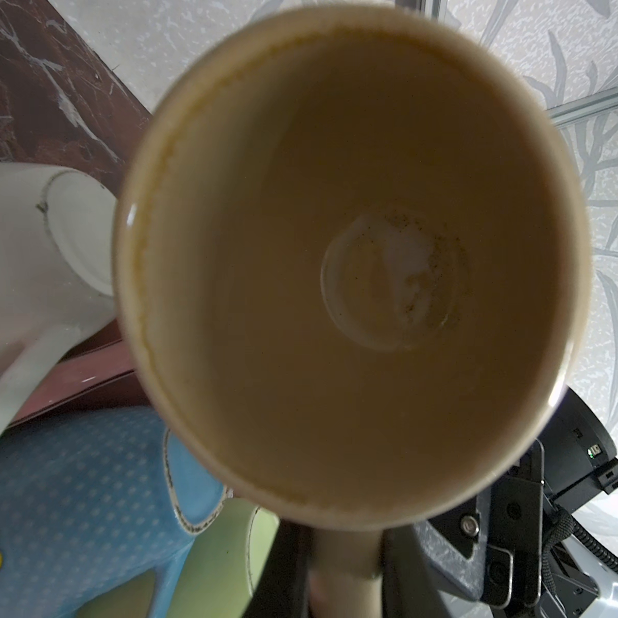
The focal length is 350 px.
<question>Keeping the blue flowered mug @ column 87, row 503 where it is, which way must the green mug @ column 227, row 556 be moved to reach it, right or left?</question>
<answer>left</answer>
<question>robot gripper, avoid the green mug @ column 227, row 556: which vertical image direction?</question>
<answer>up</answer>
